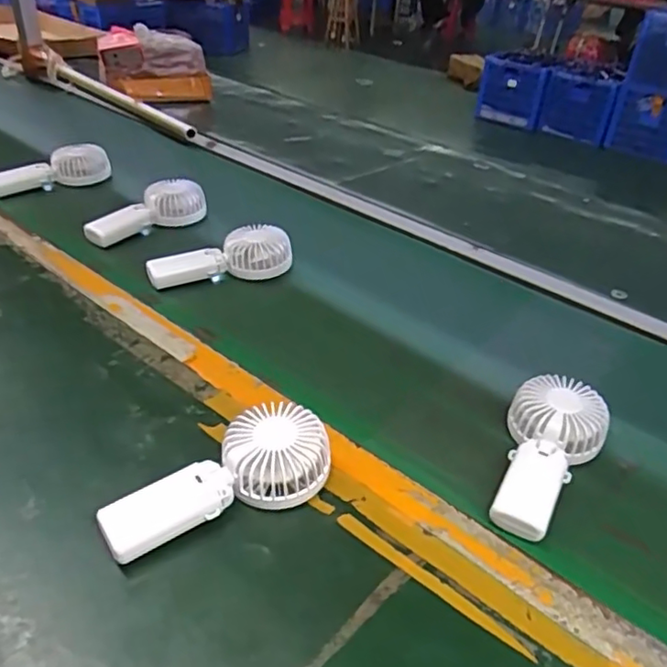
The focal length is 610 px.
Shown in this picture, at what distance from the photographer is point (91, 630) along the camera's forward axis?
39.7 cm

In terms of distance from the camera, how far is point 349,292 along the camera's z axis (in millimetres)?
783

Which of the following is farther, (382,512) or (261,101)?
(261,101)

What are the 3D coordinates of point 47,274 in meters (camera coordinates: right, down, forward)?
(-0.348, -0.072, 0.745)

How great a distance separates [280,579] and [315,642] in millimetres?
52

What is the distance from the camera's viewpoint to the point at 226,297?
76.8 cm

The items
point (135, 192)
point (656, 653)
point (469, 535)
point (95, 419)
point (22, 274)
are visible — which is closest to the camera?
point (656, 653)

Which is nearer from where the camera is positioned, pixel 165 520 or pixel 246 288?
pixel 165 520

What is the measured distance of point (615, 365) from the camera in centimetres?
65.3

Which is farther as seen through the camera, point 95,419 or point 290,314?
point 290,314

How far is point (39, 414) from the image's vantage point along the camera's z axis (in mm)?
555

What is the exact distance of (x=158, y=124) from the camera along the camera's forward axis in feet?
3.94

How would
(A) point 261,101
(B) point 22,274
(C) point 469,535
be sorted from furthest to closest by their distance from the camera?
(A) point 261,101 → (B) point 22,274 → (C) point 469,535

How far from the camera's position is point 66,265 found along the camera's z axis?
2.532ft

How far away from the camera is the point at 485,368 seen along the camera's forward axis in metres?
0.69

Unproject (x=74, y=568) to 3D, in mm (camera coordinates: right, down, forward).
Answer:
(-184, 167, 433)

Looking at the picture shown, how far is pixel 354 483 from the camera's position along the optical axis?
51.1cm

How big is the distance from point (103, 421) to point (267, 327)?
0.24 meters

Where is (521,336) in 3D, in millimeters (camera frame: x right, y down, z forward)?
(225, 4, 720)

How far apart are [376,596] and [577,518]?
0.21m

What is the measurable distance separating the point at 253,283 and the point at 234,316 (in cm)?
6.0

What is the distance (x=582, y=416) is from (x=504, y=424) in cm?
7.4

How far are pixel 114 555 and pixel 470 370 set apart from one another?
1.373 feet
